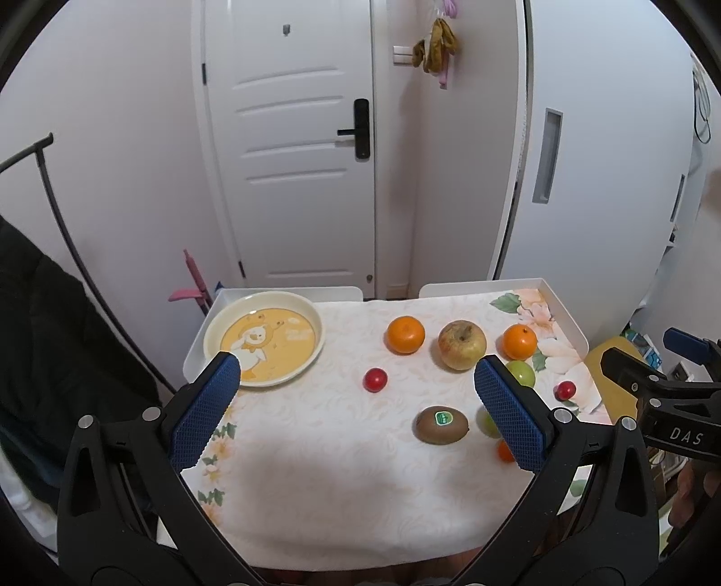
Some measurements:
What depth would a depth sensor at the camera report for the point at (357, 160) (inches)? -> The camera's distance to the point at (357, 160) comes out to 45.8 in.
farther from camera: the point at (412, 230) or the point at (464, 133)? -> As for the point at (412, 230) and the point at (464, 133), the farther away is the point at (412, 230).
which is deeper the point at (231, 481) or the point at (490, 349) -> Depth comparison of the point at (231, 481) and the point at (490, 349): the farther is the point at (490, 349).
